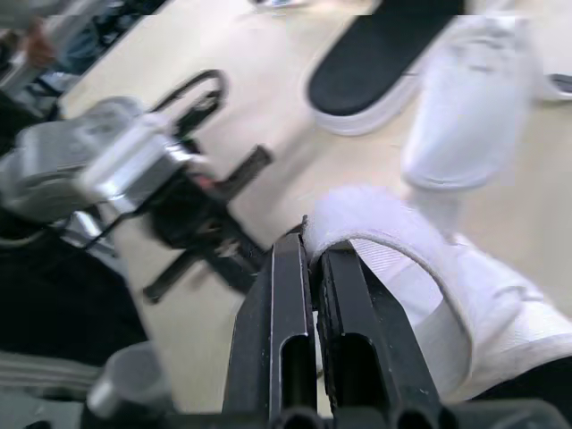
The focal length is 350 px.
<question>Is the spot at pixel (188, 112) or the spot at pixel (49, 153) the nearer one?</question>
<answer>the spot at pixel (188, 112)</answer>
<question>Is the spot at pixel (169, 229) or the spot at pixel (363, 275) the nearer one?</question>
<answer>the spot at pixel (363, 275)</answer>
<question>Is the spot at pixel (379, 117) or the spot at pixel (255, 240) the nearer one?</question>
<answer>the spot at pixel (255, 240)</answer>
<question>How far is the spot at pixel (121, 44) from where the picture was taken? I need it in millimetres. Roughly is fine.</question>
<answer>613 millimeters</answer>
